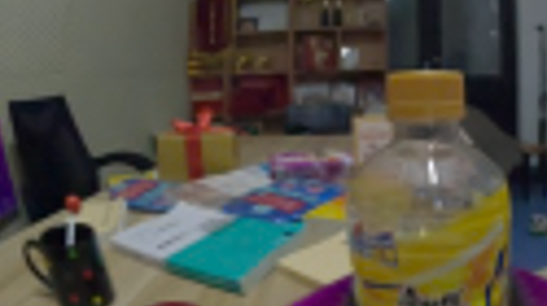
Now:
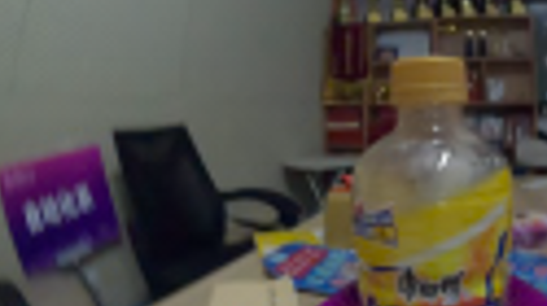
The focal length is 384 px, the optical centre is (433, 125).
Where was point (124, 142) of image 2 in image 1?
[18, 115]
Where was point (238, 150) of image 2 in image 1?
[110, 122]
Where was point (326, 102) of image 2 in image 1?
[190, 73]
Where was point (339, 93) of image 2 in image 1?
[202, 64]
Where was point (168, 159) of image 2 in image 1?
[51, 129]
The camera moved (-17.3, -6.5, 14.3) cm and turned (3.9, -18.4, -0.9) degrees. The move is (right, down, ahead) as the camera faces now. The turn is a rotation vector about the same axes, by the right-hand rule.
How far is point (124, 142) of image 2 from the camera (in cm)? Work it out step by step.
Match in image 1: (18, 115)
Lens distortion: too large to triangulate
Depth ≈ 109.0 cm
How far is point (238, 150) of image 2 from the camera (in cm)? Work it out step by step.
Match in image 1: (110, 122)
Lens distortion: too large to triangulate
Depth ≈ 216.3 cm
